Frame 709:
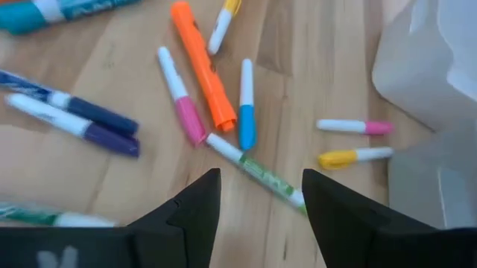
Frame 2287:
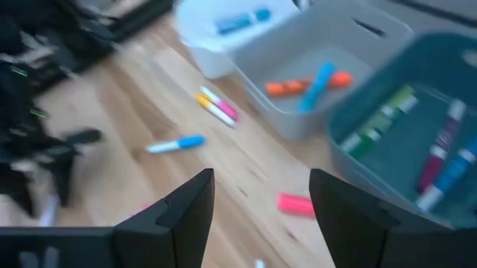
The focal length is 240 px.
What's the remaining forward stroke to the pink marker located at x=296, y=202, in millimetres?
131 mm
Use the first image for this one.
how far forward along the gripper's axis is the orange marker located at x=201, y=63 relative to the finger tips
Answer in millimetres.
109 mm
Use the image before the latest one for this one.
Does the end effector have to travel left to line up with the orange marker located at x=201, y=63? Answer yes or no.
yes
